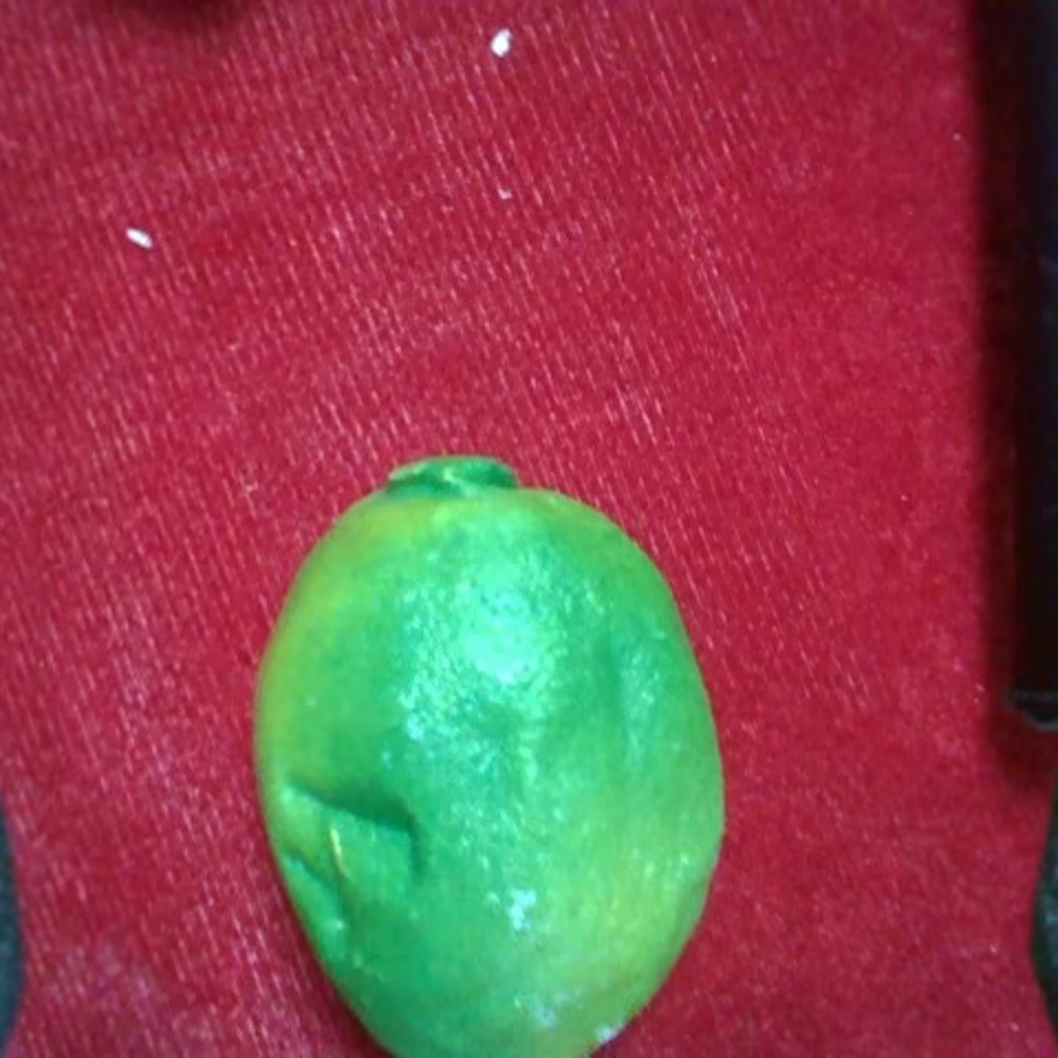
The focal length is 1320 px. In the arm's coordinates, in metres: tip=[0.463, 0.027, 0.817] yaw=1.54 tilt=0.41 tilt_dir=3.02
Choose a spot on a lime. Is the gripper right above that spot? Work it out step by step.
Lime: at (490, 776)
Going straight down, the gripper lands at: (503, 807)
Error right in the image ≈ -0.001 m
Error up in the image ≈ 0.004 m
Image right, in the arm's axes = (cos(yaw), sin(yaw)) = (cos(1.54), sin(1.54)) = (0.031, 1.000)
Image up, in the arm's axes = (-sin(yaw), cos(yaw)) = (-1.000, 0.031)
Move = error right × image right + error up × image up = -0.001 × (0.031, 1.000) + 0.004 × (-1.000, 0.031) = (-0.004, -0.001) m
Goal = tip + move = (0.463, 0.027) + (-0.004, -0.001) = (0.459, 0.026) m
Length of the move = √((-0.004)² + (-0.001)²) = 0.004 m
Lined up (within 0.02 m)? 0.004 < 0.02, so yes
